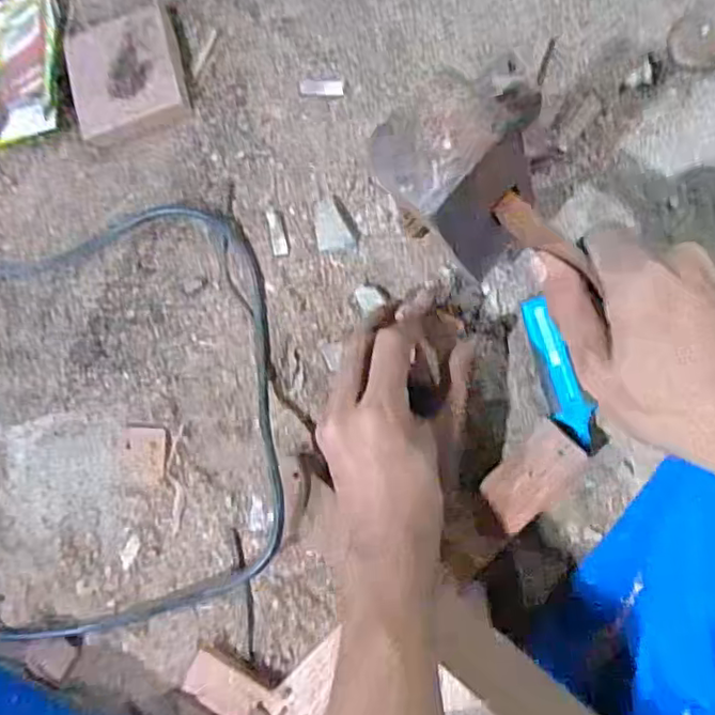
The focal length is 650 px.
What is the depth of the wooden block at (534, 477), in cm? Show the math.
Edges: (575, 441), (497, 520)
Actual size ≈ 6.9 cm
Size in the image = √((575 - 497)² + (520 - 441)²) = 111 px
Distance = focal length × actual size / size in the image = 650 × 6.9 / 111 = 40.4 cm
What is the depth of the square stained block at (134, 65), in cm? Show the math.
Edges: (108, 20), (143, 134)
Actual size ≈ 8.3 cm
Size in the image = √((143 - 108)² + (134 - 20)²) = 119 px
Distance = focal length × actual size / size in the image = 650 × 8.3 / 119 = 45.3 cm
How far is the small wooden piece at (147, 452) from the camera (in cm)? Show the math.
Edges: (147, 426), (147, 485)
Actual size ≈ 4.2 cm
Size in the image = 485 - 426 = 59 px
Distance = focal length × actual size / size in the image = 650 × 4.2 / 59 = 46.3 cm
